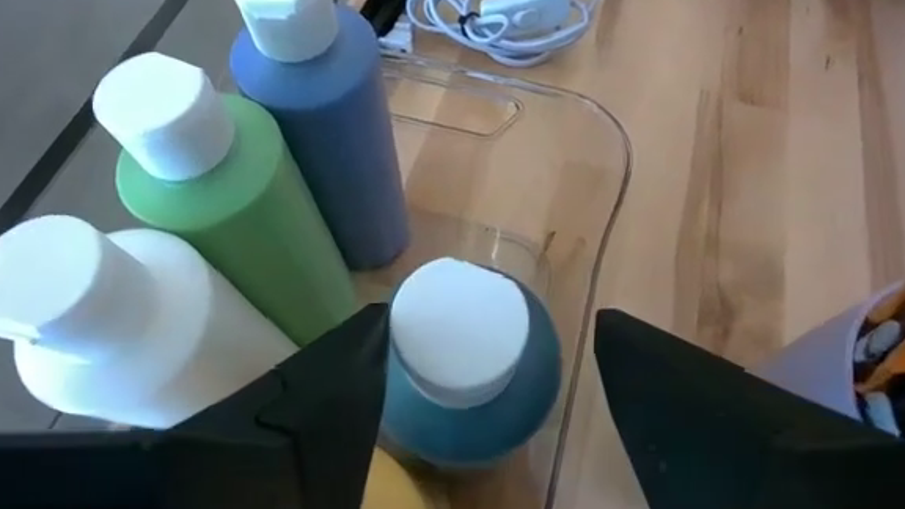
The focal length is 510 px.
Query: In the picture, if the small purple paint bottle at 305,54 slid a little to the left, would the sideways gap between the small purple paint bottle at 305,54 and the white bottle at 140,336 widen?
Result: no
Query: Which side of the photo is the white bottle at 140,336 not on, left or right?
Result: right
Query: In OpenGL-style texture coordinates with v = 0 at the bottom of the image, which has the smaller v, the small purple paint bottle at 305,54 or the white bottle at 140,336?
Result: the white bottle
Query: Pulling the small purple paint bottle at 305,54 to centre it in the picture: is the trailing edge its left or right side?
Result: left
